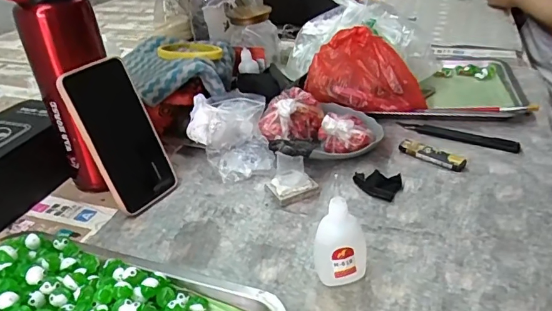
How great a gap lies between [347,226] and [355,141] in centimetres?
19.1

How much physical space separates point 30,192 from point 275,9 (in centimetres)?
75.6

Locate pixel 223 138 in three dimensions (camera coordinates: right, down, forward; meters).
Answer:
(-0.065, -0.021, 0.555)

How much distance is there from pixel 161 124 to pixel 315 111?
0.672 feet

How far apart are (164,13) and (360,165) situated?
16.48 inches

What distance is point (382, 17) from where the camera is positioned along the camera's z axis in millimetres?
711

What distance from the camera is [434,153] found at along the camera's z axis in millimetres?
533

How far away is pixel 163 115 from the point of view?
59.6 cm

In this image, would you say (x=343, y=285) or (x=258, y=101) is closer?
(x=343, y=285)

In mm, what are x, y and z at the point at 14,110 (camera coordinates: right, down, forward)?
(-336, -58, 577)

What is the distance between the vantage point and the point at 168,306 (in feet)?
1.155

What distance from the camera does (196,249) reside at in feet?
1.449

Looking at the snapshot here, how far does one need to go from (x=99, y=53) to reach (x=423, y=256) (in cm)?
39.6

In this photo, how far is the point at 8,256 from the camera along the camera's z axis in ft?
1.259

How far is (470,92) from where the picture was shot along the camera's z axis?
69.6 cm

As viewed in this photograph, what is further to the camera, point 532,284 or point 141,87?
point 141,87

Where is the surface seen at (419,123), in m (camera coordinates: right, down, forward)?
(0.193, -0.042, 0.604)

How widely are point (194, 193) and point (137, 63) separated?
256 mm

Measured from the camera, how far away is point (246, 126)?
56.1 cm

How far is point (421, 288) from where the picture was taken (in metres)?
0.380

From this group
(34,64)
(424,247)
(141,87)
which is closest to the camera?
(424,247)

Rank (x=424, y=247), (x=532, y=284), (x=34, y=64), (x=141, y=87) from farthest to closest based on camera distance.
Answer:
(x=141, y=87) → (x=34, y=64) → (x=424, y=247) → (x=532, y=284)
